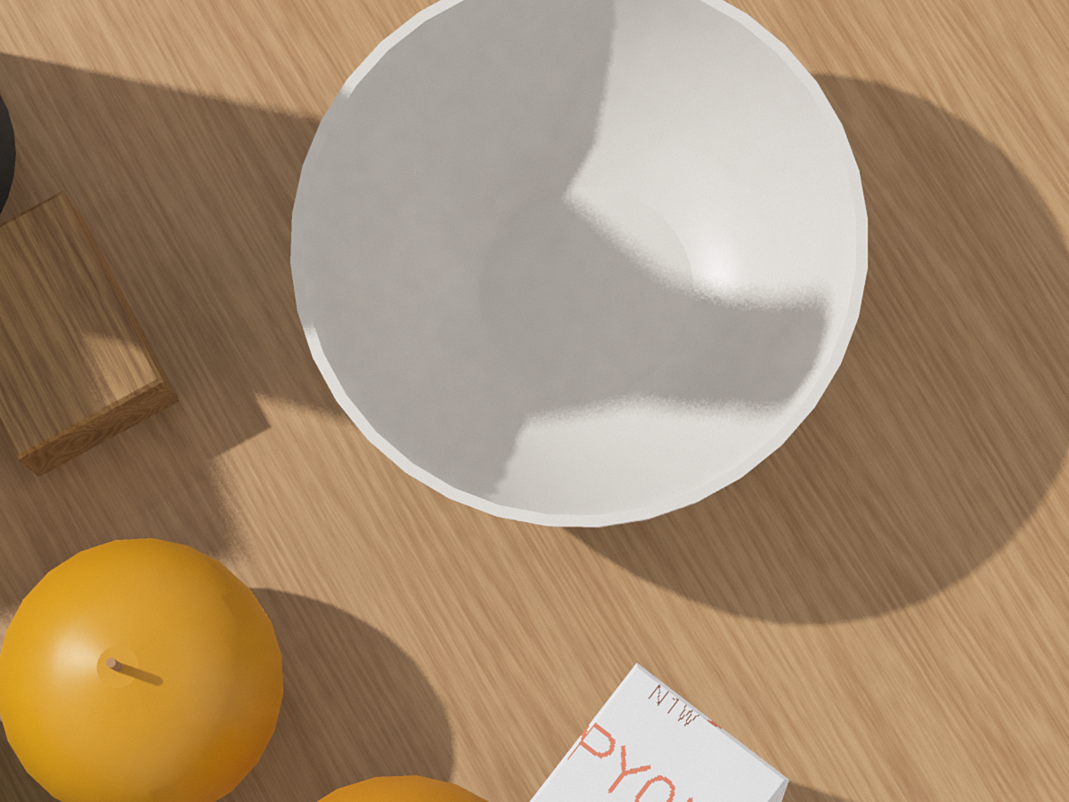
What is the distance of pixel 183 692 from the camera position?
85.0cm

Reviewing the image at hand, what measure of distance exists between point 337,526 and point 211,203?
100 mm

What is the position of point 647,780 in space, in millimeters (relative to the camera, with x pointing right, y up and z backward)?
(25, -82, -720)

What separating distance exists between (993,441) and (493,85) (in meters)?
0.170

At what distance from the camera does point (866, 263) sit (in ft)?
2.835

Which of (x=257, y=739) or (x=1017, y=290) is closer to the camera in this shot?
(x=257, y=739)

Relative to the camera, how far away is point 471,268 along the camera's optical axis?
0.930 meters

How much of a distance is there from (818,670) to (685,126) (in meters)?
0.155

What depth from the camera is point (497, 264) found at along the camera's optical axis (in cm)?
93.1

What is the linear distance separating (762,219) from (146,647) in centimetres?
20.9

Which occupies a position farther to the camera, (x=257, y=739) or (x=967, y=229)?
(x=967, y=229)

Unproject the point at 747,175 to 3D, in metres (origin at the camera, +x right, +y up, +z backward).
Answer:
(0.059, 0.063, -0.917)

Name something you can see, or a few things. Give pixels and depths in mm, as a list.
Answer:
- block [68, 341]: 905 mm

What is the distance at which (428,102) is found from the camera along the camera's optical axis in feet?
2.990

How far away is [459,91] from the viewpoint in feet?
3.004

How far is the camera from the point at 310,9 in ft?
3.122

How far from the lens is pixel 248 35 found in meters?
0.951
